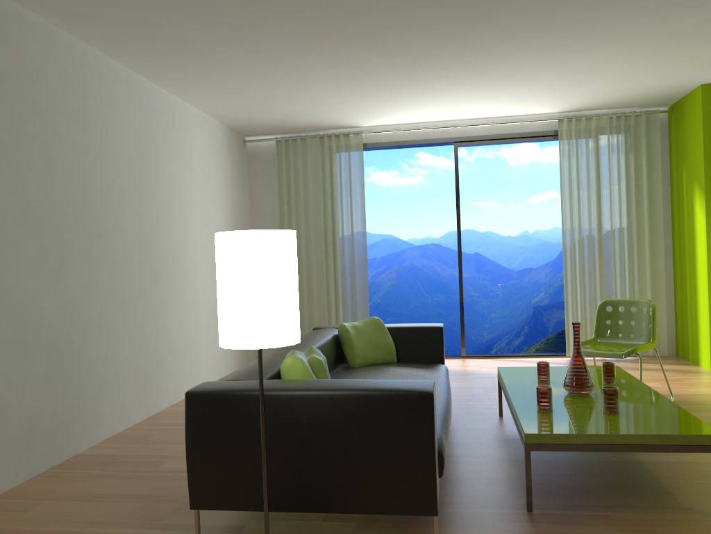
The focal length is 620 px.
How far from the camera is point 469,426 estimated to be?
13.5 ft

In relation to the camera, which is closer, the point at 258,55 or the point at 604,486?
the point at 604,486

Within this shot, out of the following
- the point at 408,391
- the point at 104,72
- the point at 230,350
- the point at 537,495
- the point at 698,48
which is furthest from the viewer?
the point at 230,350

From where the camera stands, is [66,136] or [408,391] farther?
[66,136]

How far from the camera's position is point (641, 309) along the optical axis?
471 cm

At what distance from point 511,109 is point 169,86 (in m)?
3.39

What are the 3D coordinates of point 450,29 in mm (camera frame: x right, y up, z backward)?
(626, 1567, -4070)

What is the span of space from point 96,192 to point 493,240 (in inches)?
390

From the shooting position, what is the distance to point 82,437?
3.88m

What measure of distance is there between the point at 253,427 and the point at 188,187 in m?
3.60

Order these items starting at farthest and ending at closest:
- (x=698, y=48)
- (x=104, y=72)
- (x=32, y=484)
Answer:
(x=698, y=48), (x=104, y=72), (x=32, y=484)

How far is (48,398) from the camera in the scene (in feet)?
11.7

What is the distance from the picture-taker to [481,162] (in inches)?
509

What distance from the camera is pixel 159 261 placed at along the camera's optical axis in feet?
16.3

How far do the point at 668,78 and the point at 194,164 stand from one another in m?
4.34

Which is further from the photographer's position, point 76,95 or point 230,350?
point 230,350

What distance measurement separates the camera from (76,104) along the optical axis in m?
3.95

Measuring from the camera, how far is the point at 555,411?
306cm

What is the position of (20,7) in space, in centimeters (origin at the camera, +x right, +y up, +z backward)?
(-188, 145, -346)

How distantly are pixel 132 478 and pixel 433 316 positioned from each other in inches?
400

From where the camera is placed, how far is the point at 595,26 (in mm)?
4119

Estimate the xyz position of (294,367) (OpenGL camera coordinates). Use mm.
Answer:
(-270, -440, -2701)

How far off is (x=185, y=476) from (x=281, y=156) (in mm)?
4462
